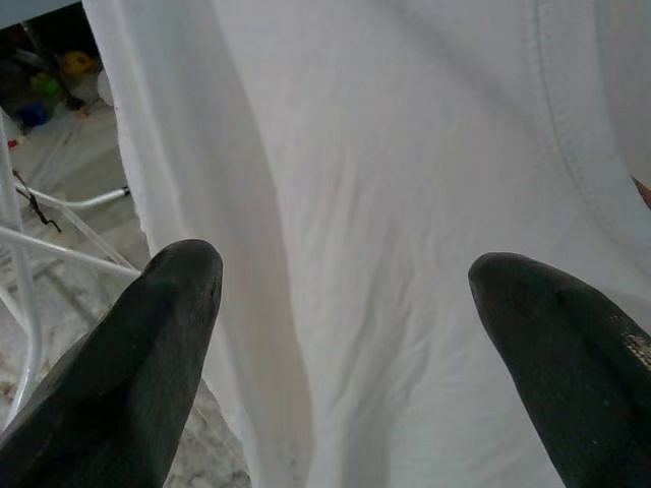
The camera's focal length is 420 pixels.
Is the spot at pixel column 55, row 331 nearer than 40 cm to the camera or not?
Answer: no
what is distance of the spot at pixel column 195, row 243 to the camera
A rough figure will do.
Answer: 0.10 m, roughly.
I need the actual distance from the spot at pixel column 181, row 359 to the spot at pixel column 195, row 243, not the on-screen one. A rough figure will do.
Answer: It's about 0.03 m.
